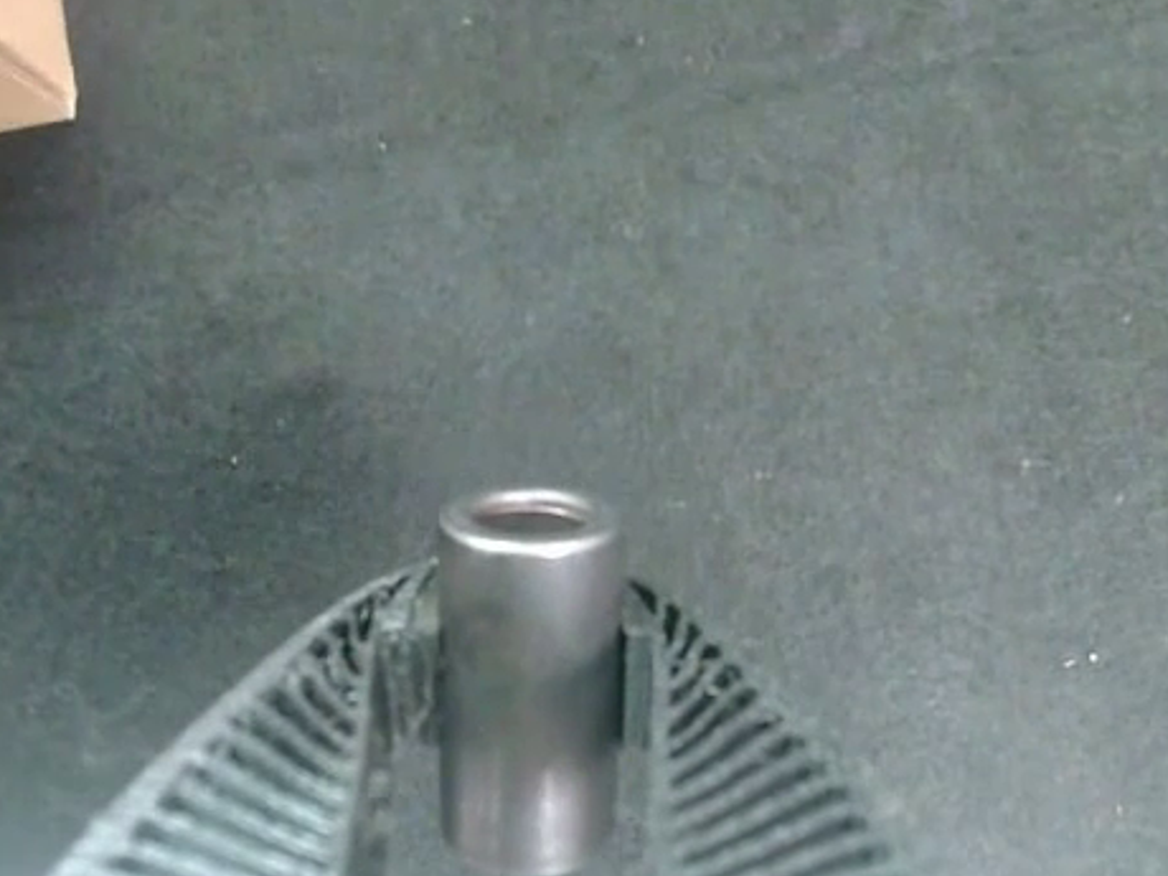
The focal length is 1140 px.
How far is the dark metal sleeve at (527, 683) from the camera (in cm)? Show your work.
Real size ≈ 1.9 cm
Opposite edges: (438, 683), (620, 683)
Size in the image = 620 - 438 = 182 px
Distance from the camera = focal length × real size / size in the image = 1140 × 1.9 / 182 = 11.9 cm
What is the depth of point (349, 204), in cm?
21.0
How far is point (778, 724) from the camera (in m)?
0.10
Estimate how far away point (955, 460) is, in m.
0.20
